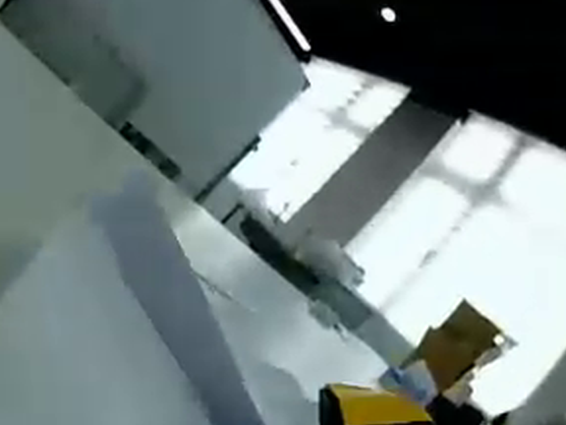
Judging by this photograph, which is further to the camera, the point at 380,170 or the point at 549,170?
the point at 380,170

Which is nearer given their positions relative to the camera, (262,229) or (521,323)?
(521,323)

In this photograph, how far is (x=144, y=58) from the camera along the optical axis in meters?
1.20

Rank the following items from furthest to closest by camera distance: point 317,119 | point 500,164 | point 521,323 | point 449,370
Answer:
point 317,119, point 500,164, point 521,323, point 449,370

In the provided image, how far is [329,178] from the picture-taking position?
3.70 meters

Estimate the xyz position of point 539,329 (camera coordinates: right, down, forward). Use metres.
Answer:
(1.600, 0.733, 2.150)

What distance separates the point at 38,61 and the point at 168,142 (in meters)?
0.69

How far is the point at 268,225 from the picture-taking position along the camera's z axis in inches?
129.62

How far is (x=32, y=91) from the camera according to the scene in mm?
516

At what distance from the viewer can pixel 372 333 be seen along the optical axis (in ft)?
8.91

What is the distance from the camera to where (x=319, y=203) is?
359.9cm

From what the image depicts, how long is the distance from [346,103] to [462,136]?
54.95 inches

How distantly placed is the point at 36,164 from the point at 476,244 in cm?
285.5

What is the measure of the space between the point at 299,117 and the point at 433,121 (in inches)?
60.78

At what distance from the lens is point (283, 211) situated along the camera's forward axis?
3.77 metres

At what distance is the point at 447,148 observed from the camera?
3264 millimetres

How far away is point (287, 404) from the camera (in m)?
0.38

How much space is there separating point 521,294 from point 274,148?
289.2 cm

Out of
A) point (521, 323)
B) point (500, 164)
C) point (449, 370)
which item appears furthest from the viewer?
point (500, 164)

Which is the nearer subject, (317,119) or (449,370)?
(449,370)

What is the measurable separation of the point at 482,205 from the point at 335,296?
4.506 ft

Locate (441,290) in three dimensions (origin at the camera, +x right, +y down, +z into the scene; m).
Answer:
(1.076, 0.528, 2.643)

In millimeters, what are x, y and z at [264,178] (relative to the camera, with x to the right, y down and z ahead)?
(-186, -347, 4189)
